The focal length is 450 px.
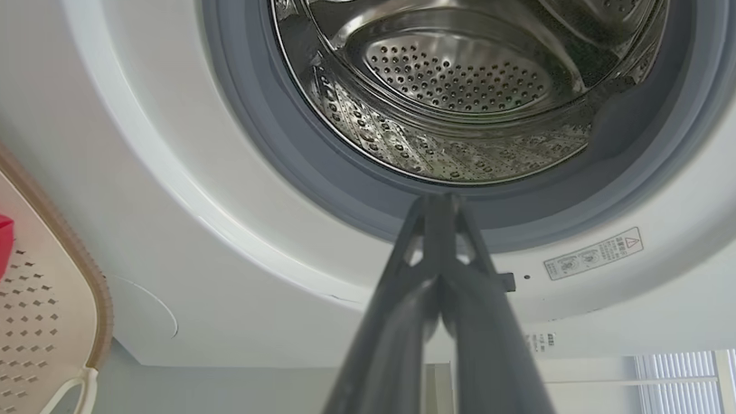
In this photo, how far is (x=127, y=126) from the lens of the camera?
1.185 feet

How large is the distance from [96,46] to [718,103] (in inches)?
16.65

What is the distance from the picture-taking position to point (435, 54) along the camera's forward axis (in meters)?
0.685

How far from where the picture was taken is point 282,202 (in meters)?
0.398

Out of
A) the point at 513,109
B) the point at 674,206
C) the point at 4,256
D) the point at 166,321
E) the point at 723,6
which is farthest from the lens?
the point at 513,109

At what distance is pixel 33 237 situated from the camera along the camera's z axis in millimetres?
400

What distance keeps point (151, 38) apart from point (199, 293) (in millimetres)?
244

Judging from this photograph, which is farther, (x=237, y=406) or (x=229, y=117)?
(x=237, y=406)

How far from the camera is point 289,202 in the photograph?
0.397 meters

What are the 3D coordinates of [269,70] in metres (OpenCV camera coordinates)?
(-0.078, -0.110, 0.369)

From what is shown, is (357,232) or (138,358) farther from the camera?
(138,358)

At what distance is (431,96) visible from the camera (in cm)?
73.1

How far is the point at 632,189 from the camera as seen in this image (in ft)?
0.995

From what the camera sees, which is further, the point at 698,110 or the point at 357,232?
the point at 357,232

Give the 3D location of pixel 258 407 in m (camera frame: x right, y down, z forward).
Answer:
(-0.186, 0.347, 0.828)

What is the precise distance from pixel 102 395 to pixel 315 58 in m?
0.504

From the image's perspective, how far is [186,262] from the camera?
0.441 meters

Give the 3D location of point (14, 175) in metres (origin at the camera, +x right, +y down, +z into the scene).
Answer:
(-0.265, -0.024, 0.375)

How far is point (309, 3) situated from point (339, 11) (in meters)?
0.045

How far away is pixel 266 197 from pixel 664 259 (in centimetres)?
33.6

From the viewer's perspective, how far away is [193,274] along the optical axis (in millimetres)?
450

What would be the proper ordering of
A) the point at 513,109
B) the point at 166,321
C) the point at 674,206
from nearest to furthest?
the point at 674,206 → the point at 166,321 → the point at 513,109

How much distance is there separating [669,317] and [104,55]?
19.17 inches
